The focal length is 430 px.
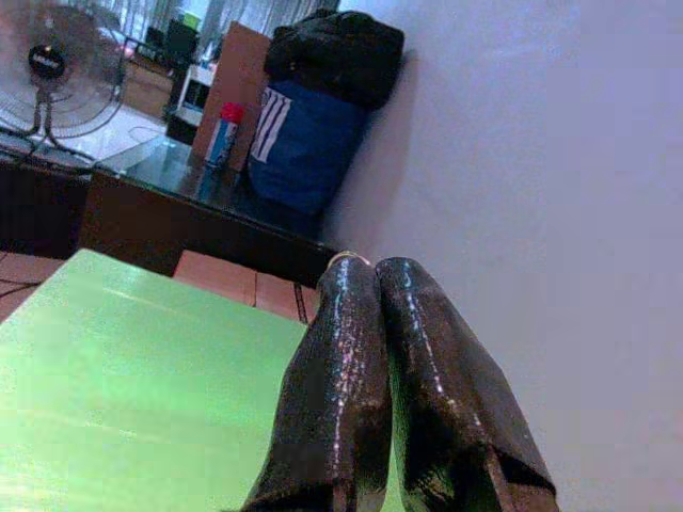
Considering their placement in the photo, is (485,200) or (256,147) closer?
(485,200)

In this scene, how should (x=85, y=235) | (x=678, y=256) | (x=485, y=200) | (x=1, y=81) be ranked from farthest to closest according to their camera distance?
(x=1, y=81)
(x=85, y=235)
(x=485, y=200)
(x=678, y=256)

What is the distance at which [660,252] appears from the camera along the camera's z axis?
30.5cm

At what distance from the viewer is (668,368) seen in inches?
10.84

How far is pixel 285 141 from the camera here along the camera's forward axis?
103.2 centimetres

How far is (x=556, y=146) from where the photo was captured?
43.9cm

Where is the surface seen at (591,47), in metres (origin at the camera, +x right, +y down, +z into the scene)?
(0.255, -0.210, 0.437)

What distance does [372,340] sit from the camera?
2.65 inches

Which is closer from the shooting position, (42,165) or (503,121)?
(503,121)

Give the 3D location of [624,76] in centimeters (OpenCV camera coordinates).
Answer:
(25.5, -15.9, 38.6)

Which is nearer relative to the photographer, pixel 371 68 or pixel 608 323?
pixel 608 323

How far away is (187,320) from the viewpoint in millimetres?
512

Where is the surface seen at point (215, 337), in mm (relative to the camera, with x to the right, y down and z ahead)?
(-148, 99, 505)

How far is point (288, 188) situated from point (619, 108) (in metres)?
0.777

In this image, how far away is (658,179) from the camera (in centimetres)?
32.4

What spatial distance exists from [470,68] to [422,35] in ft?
0.893

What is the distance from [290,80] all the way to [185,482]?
2.985 feet

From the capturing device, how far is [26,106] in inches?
48.81

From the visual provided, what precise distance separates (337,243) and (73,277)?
55.7 centimetres

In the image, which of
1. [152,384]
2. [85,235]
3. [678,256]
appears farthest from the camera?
[85,235]

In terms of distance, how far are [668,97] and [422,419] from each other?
0.399 metres

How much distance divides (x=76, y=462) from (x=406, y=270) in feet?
1.102

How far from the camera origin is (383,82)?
0.976m
